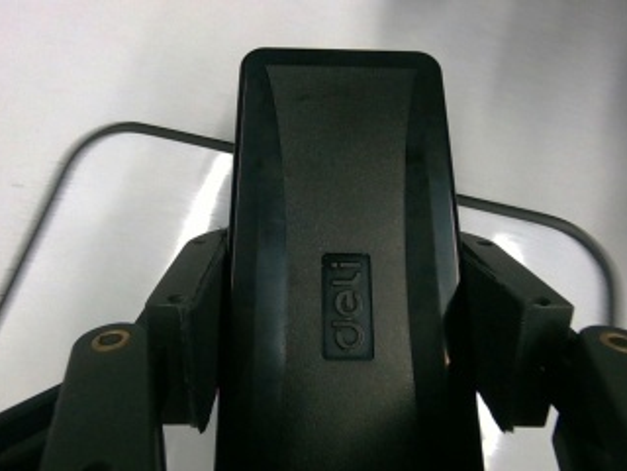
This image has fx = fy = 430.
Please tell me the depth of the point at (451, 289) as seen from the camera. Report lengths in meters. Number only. 0.079
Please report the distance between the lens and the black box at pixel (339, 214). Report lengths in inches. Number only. 3.3
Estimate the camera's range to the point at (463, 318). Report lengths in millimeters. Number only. 78
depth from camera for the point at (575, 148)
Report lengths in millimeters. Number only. 130
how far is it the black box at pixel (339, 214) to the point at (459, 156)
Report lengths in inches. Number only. 2.6
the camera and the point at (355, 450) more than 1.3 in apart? Yes.
